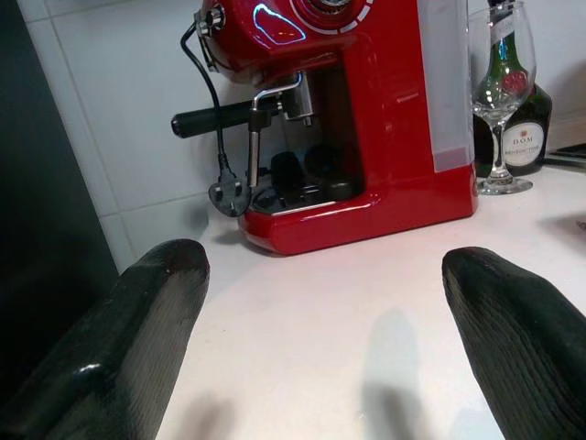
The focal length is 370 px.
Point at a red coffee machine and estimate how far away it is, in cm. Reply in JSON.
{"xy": [373, 71], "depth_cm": 33.4}
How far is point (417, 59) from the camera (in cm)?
33.3
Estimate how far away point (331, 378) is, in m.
0.191
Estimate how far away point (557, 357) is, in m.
0.059
